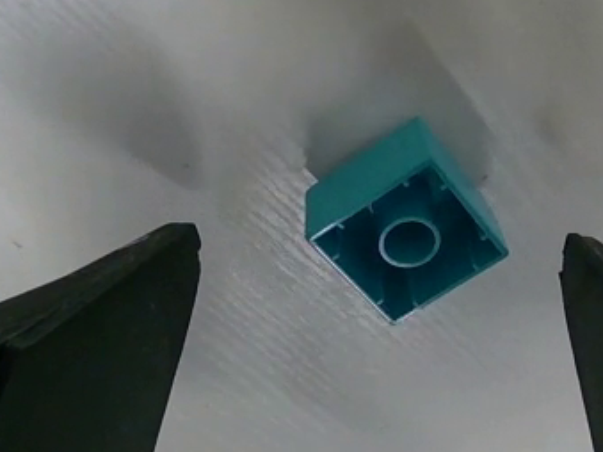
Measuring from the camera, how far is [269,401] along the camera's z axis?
0.205 metres

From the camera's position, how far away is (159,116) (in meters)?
0.155

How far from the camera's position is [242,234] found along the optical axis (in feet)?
0.565

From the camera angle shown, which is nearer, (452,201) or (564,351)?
(452,201)

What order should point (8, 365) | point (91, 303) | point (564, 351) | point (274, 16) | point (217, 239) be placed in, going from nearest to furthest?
point (8, 365)
point (91, 303)
point (274, 16)
point (217, 239)
point (564, 351)

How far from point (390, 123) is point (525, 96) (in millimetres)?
31

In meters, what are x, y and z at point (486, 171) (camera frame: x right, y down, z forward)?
(0.044, -0.013, 0.162)

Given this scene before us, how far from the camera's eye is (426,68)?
0.147 metres

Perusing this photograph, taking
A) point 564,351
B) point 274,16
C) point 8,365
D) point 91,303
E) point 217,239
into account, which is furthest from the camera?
point 564,351

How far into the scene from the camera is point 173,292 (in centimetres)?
14.3

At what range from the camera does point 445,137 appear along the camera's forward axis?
15.7cm

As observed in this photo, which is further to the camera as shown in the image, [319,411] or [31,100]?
[319,411]

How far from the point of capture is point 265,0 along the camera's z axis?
0.140 metres

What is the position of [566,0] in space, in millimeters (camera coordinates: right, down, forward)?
(56, -47, 138)

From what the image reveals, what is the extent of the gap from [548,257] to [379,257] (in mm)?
51

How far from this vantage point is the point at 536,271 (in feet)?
0.587

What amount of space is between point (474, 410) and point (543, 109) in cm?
9.9

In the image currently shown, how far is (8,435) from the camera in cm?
8.8

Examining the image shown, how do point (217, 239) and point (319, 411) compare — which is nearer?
point (217, 239)

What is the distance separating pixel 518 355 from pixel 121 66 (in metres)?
0.130

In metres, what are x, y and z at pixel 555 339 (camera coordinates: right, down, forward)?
(0.072, 0.032, 0.193)

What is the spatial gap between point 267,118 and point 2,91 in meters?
0.054

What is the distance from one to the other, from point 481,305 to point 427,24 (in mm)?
80
